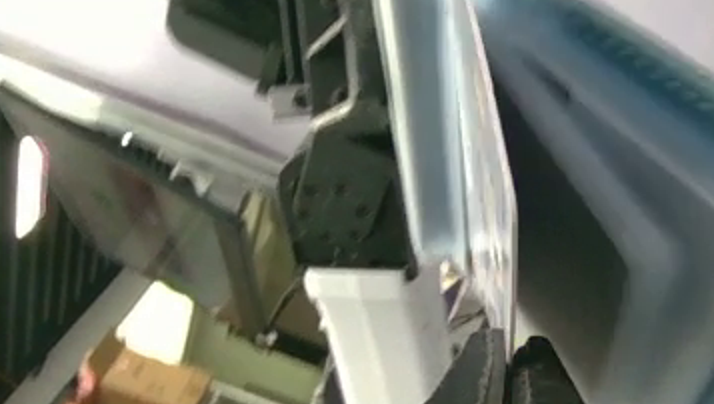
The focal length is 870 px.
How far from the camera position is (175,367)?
4385 millimetres

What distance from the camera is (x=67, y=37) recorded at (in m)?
0.804

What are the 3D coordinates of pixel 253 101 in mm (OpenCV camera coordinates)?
(-84, -86, 780)

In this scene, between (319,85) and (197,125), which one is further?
(197,125)

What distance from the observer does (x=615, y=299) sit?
14.7 centimetres

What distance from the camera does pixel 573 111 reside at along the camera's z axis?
0.463 ft

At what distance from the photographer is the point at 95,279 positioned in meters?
4.968

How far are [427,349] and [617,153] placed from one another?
291mm

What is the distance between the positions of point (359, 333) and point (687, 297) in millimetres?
287

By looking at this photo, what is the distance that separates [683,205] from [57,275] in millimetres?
4720

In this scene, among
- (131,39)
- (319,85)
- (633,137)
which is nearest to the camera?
(633,137)

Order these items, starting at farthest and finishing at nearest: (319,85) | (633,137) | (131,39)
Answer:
(131,39) > (319,85) > (633,137)

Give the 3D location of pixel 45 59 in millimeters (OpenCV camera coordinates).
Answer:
(-263, -123, 820)

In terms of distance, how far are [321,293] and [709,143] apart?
292mm

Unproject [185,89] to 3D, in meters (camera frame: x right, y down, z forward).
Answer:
(-0.143, -0.097, 0.794)

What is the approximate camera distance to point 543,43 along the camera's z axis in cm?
14.2

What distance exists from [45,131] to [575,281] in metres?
0.634

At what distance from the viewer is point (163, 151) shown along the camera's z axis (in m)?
0.810

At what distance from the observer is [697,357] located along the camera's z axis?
0.139 meters

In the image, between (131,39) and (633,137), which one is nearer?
(633,137)

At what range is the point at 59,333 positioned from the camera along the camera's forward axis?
189.78 inches

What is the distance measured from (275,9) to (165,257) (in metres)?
0.507
